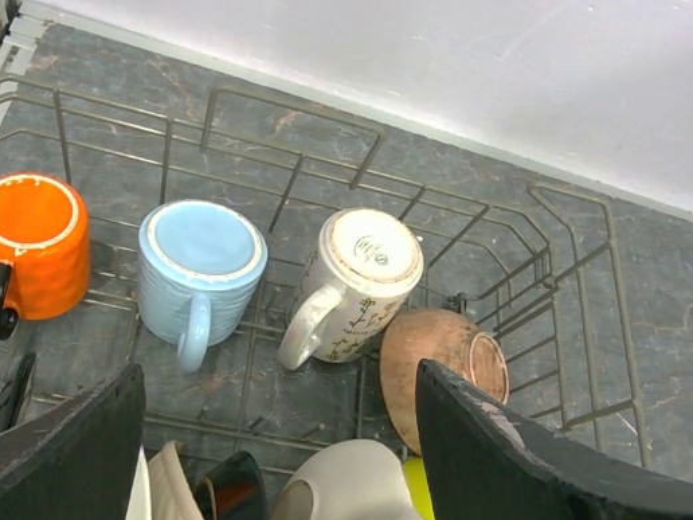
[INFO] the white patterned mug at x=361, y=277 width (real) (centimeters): 8
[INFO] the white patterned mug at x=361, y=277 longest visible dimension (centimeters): 14
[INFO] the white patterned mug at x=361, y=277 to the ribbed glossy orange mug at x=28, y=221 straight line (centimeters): 25
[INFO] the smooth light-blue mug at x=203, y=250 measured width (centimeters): 12
